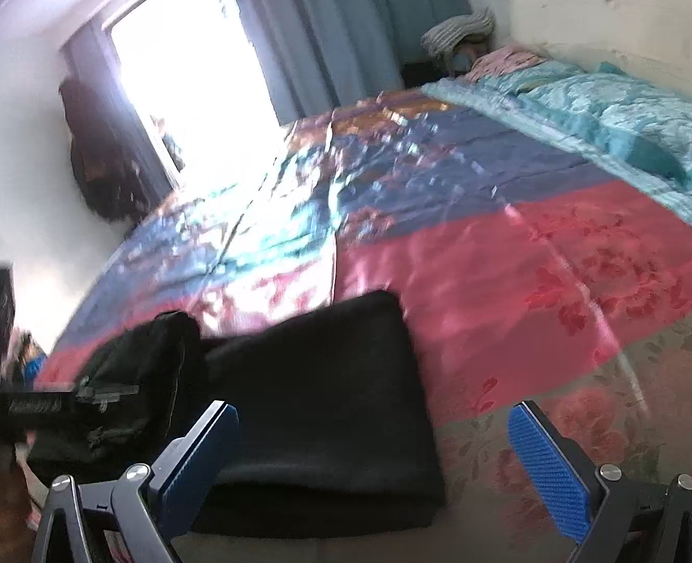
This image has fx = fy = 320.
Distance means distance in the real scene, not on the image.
est. distance the point at column 510, row 226 to the point at column 236, row 113: 292.6 cm
Euclidean the point at column 458, row 203–the point at column 580, row 405: 29.9 cm
camera range to the point at column 468, row 282: 27.3 cm
the point at column 236, row 113 camera depth: 251.9 cm
depth at the point at column 610, row 480: 4.4 cm
distance from camera to the point at column 458, row 203: 38.8 cm
further back: the point at column 200, row 548 or the point at column 510, row 226: the point at column 510, row 226
